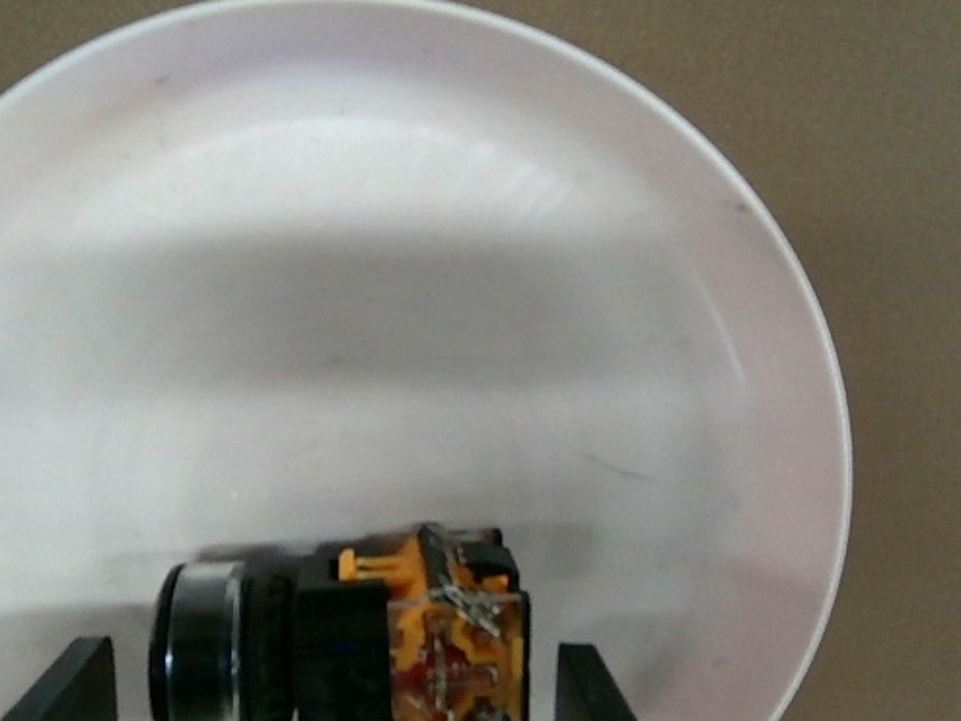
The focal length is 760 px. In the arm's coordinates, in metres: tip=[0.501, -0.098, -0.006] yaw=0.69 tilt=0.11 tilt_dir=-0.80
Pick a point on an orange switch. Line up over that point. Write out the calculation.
Orange switch: pixel (341, 667)
Going straight down, the gripper lands at: (342, 661)
Error right in the picture ≈ 0.001 m
Error up in the picture ≈ 0.019 m
Picture right, in the arm's axes = (cos(yaw), sin(yaw)) = (cos(0.69), sin(0.69)) = (0.771, 0.637)
Picture up, in the arm's axes = (-sin(yaw), cos(yaw)) = (-0.637, 0.771)
Move = error right · picture right + error up · picture up = 0.001 · (0.771, 0.637) + 0.019 · (-0.637, 0.771) = (-0.011, 0.015) m
New position = tip + move = (0.501, -0.098) + (-0.011, 0.015) = (0.490, -0.083) m
Distance to move = √((-0.011)² + 0.015²) = 0.019 m
Lined up to begin with (within 0.02 m)? 0.019 < 0.02, so yes
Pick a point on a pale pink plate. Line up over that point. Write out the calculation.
Pale pink plate: pixel (329, 271)
Going straight down, the gripper lands at: (342, 661)
Error right in the picture ≈ 0.000 m
Error up in the picture ≈ 0.085 m
Picture right, in the arm's axes = (cos(yaw), sin(yaw)) = (cos(0.69), sin(0.69)) = (0.771, 0.637)
Picture up, in the arm's axes = (-sin(yaw), cos(yaw)) = (-0.637, 0.771)
Move = error right · picture right + error up · picture up = 0.000 · (0.771, 0.637) + 0.085 · (-0.637, 0.771) = (-0.054, 0.066) m
New position = tip + move = (0.501, -0.098) + (-0.054, 0.066) = (0.447, -0.032) m
Distance to move = √((-0.054)² + 0.066²) = 0.085 m
Lined up to begin with (within 0.02 m)? 0.085 ≥ 0.02, so no
